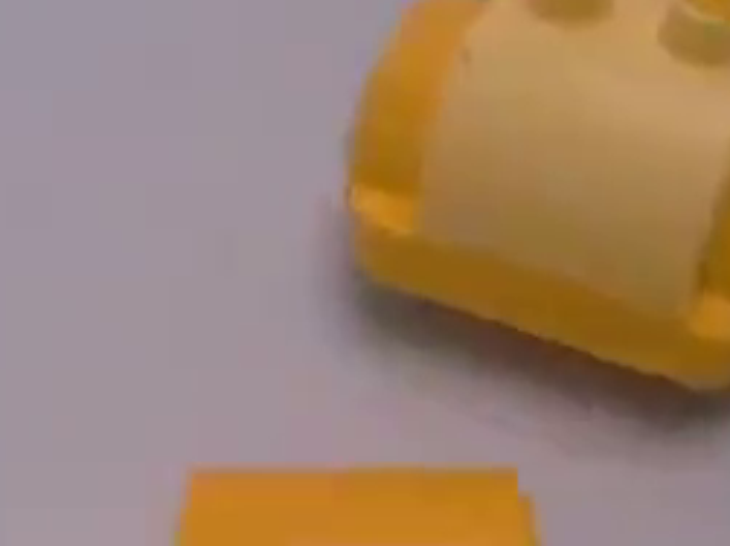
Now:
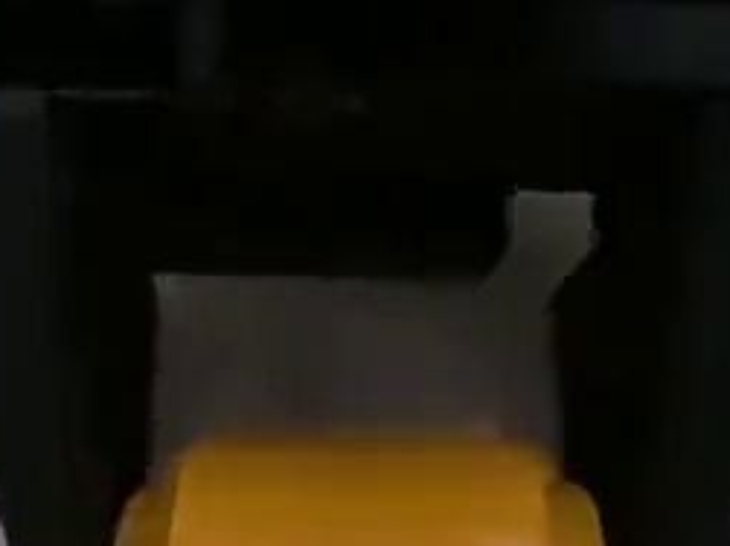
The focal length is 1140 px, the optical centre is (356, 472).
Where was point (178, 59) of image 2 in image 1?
out of view
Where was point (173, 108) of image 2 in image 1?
out of view
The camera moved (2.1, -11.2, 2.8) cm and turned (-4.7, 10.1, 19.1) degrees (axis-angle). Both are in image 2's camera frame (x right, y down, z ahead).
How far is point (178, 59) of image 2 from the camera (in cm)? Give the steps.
In image 1: out of view, so can't triangulate
Depth by eye ≈ 10.8 cm
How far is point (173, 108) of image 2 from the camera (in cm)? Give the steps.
In image 1: out of view, so can't triangulate
Depth by eye ≈ 11.0 cm
